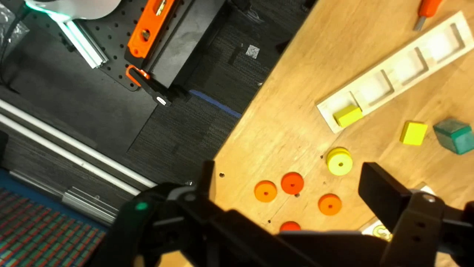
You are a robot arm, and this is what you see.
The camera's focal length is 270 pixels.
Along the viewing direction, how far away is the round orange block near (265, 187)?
0.450 m
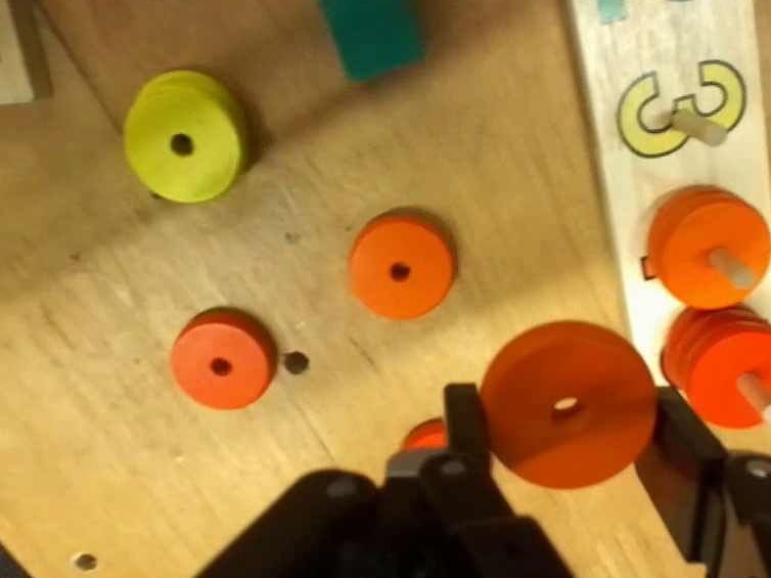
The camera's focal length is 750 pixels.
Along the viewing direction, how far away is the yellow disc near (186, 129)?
0.230 m
